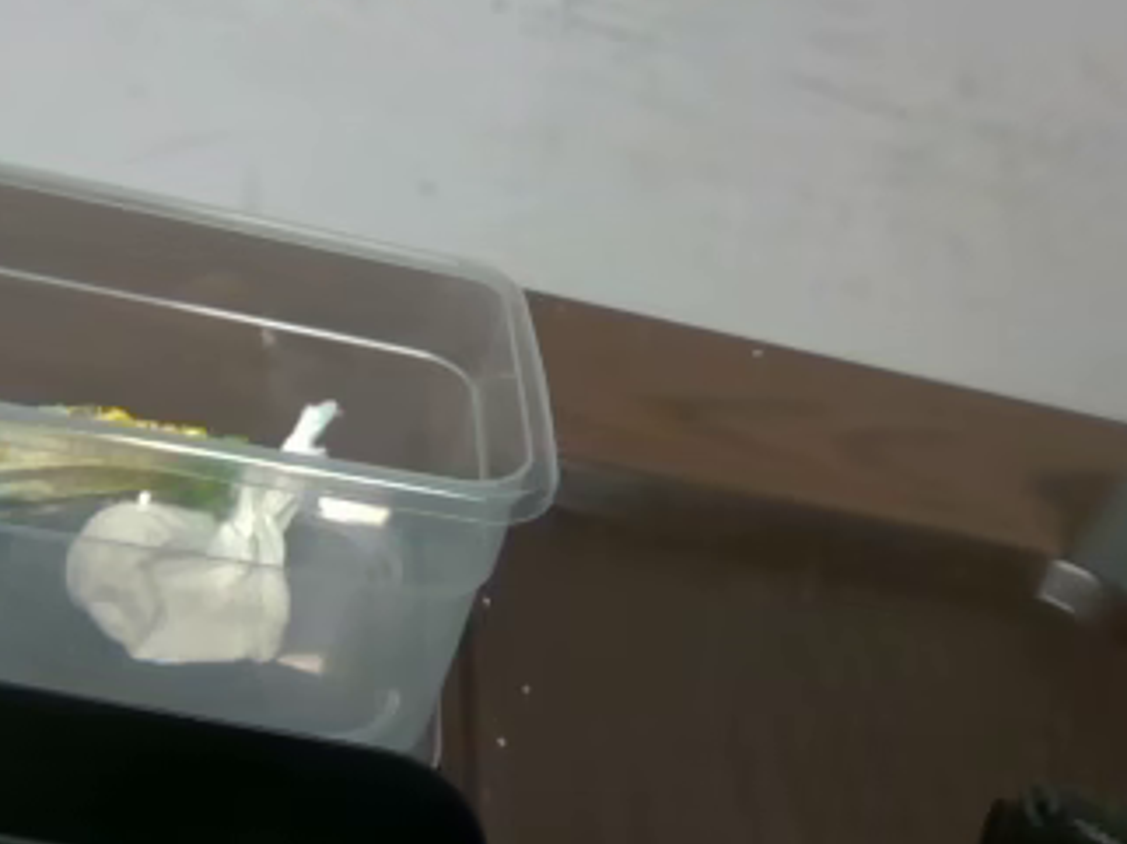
the white tissue camera depth: 26.4 centimeters
the white tissue breadth: 5.0 centimeters
